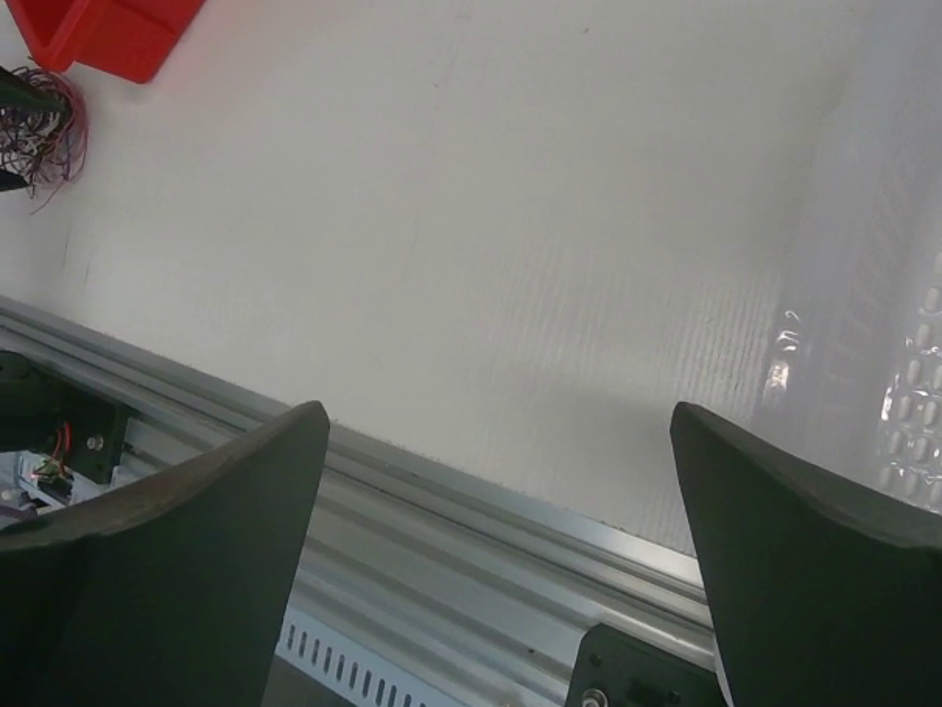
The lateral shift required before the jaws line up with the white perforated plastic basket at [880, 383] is 16.5cm right.
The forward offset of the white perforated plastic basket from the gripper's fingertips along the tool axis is 7.2cm.
